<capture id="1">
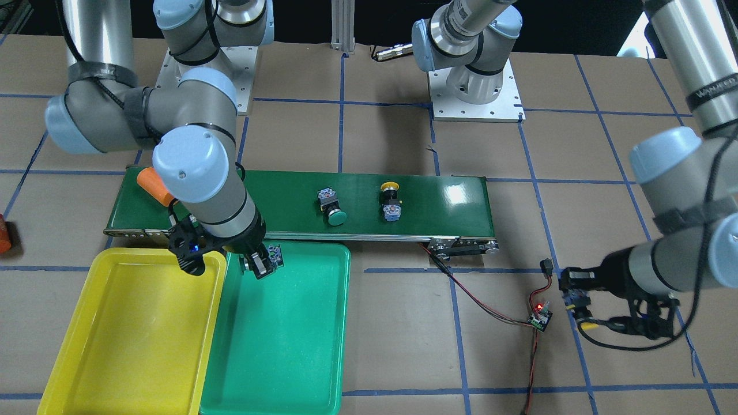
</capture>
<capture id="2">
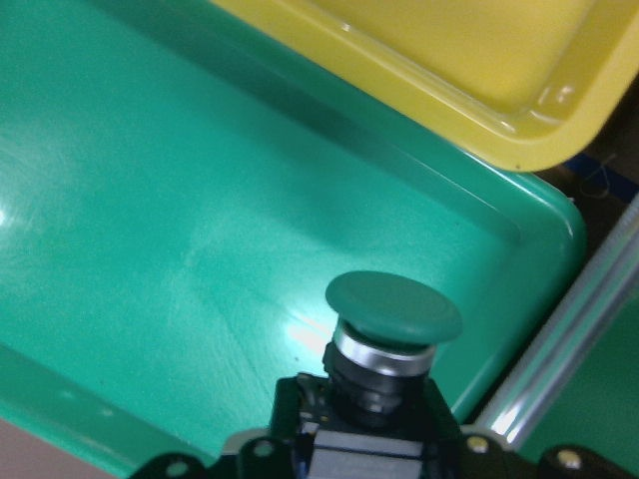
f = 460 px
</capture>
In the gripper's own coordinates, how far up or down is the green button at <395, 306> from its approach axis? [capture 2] 3.9 cm up
